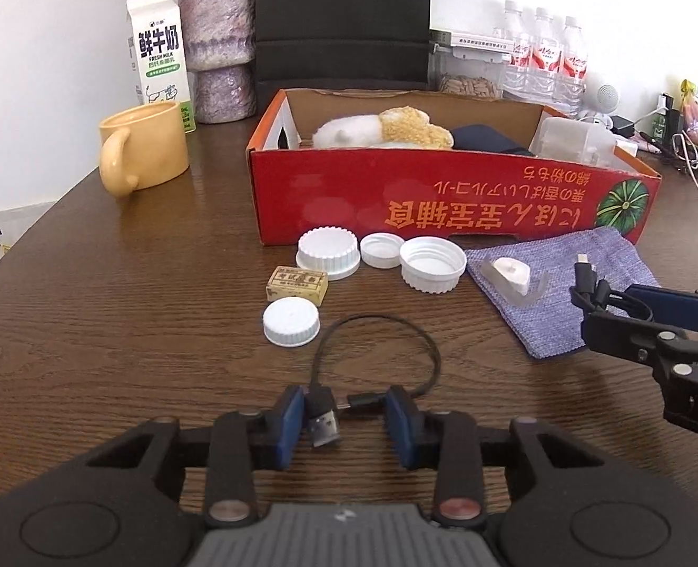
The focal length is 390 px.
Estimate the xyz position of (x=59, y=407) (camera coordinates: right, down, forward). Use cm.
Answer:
(-15.3, 6.4, 15.8)

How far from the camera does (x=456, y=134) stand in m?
0.367

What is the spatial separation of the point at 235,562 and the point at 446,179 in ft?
0.790

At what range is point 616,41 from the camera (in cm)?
53.5

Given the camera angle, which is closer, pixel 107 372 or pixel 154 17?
pixel 107 372

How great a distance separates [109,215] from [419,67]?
18.11 inches

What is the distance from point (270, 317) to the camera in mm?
201

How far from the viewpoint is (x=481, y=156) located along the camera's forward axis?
0.234 m

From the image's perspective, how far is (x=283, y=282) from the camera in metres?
0.221

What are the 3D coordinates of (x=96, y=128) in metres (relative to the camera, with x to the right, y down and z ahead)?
(-0.524, -0.329, 0.651)

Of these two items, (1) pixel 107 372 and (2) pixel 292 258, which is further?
(2) pixel 292 258

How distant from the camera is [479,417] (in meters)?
0.164

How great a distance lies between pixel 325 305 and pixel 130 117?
353mm

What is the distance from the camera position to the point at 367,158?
233 millimetres

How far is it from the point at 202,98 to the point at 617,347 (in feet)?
2.061

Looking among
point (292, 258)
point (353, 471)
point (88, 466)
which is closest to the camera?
point (88, 466)

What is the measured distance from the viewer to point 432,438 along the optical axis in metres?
0.095
